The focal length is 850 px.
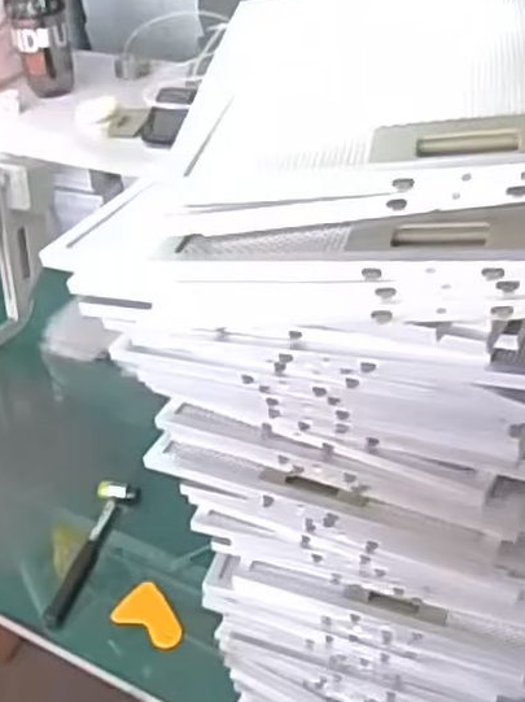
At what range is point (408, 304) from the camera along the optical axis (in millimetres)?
385

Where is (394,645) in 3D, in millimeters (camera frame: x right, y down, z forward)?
(114, 256, 725)

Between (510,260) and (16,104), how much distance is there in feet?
3.353

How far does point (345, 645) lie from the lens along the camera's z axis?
29.61 inches

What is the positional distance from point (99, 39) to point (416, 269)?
134.9cm

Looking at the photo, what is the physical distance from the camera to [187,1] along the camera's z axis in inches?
57.01

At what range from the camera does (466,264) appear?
0.371 metres

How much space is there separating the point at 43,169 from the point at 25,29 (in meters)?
0.340

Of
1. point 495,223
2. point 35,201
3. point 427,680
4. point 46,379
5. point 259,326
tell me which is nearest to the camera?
point 495,223

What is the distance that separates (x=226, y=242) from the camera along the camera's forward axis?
42.8cm

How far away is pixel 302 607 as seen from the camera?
737 millimetres

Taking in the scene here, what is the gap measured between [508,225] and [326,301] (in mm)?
129

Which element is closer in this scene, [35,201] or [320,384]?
[320,384]

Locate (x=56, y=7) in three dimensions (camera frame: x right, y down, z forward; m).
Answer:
(-0.286, -0.473, 1.197)

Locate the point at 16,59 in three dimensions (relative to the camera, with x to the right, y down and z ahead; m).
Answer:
(-0.364, -0.428, 1.267)

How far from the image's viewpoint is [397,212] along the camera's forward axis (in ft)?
1.295

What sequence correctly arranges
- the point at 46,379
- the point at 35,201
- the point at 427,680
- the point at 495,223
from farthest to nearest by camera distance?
1. the point at 46,379
2. the point at 35,201
3. the point at 427,680
4. the point at 495,223

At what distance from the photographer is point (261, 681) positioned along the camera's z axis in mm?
909

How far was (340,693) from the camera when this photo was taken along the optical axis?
0.805 metres

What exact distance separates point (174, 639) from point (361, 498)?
52.1 centimetres

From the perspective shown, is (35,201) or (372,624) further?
(35,201)

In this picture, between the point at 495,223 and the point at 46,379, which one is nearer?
the point at 495,223

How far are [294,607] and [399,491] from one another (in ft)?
0.711
